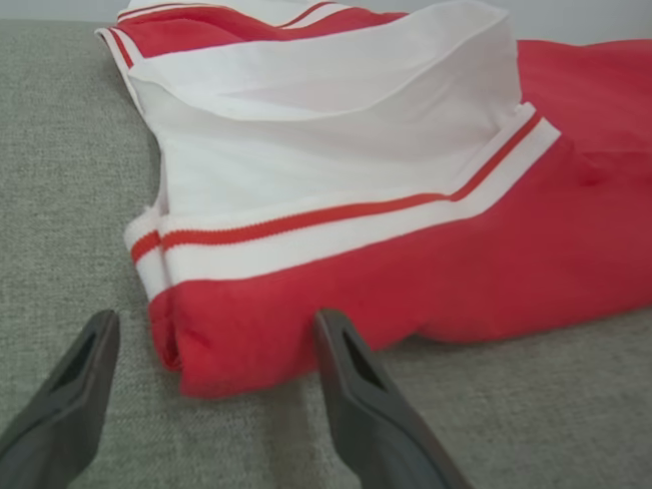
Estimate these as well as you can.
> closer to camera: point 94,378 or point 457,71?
Point 94,378
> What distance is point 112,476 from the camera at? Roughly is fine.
9 cm
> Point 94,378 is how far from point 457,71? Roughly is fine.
15 cm
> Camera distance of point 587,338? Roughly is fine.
16 cm
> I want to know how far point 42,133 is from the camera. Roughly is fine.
16 cm
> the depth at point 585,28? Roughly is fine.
66 cm
